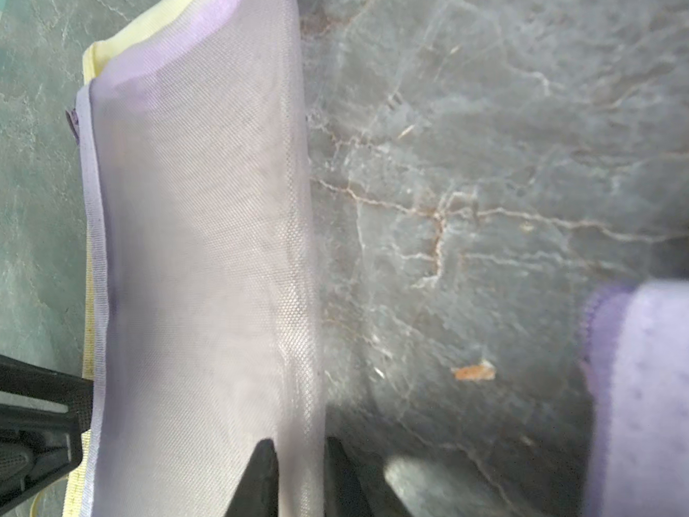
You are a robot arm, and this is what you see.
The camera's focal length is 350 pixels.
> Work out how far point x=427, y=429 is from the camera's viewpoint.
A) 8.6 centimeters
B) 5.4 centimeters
A)
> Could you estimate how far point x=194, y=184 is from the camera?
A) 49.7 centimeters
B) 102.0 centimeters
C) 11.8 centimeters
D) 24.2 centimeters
C)
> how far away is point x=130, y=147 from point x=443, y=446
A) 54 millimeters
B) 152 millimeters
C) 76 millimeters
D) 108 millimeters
B)
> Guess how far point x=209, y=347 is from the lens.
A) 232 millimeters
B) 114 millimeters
B)
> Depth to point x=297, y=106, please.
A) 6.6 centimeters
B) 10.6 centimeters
B)
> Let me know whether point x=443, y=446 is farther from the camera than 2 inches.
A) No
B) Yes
B)
